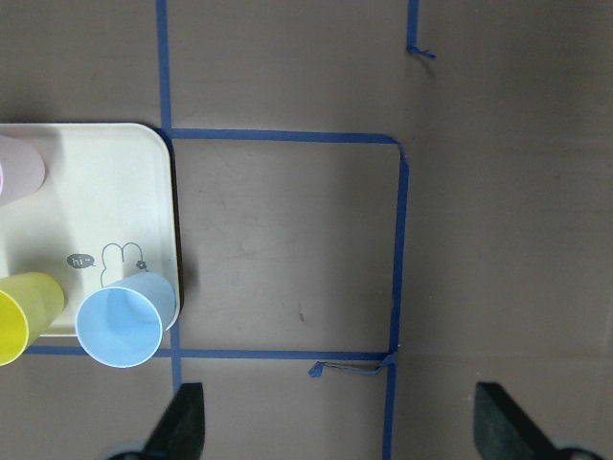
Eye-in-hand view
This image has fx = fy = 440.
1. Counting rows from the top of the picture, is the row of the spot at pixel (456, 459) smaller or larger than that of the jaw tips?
larger
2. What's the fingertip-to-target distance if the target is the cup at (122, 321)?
about 0.354 m
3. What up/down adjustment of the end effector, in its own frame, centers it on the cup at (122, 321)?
0.064 m down
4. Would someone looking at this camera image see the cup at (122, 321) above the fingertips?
yes
